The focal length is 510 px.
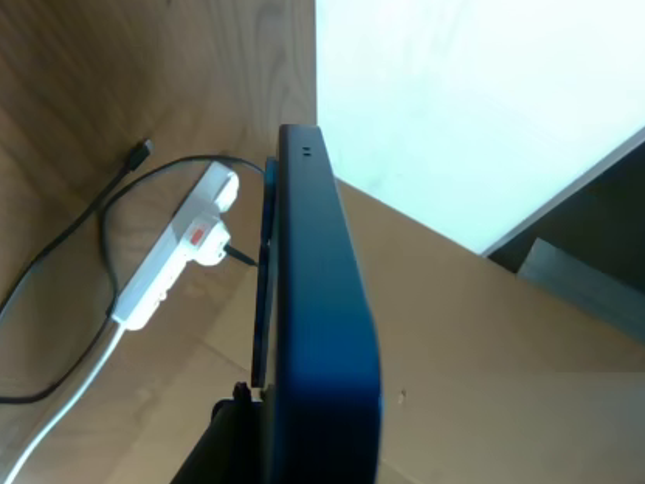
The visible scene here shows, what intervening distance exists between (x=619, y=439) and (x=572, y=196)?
1.571 ft

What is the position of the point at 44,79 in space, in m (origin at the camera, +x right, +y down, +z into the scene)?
(-0.162, -0.094, 0.281)

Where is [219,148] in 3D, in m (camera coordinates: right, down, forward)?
(-0.115, -0.104, 0.554)

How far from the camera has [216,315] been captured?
95.3 cm

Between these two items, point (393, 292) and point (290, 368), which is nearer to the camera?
point (290, 368)

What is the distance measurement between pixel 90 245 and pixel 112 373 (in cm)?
27.2

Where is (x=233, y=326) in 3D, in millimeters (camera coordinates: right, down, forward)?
(-174, 164, 962)

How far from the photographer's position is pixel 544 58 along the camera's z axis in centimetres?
48.6

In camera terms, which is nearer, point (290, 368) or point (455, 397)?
point (290, 368)

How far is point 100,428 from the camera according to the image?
0.688 m

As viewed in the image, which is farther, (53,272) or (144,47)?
(53,272)

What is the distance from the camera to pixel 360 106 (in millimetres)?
735

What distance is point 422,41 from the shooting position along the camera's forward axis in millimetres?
549

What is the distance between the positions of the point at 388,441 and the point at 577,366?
1.165 ft

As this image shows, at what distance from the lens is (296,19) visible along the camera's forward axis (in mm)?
557

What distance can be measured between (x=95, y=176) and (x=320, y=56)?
0.398m

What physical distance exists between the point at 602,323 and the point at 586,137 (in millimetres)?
504

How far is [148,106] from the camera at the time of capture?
0.388 meters

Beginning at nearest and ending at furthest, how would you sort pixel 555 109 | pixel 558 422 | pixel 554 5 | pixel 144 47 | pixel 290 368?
pixel 290 368 < pixel 144 47 < pixel 554 5 < pixel 555 109 < pixel 558 422

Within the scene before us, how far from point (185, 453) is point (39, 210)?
27.55 inches

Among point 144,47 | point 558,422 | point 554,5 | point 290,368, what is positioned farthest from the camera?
point 558,422

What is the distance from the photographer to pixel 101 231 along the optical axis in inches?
16.68

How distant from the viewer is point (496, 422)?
0.890 m
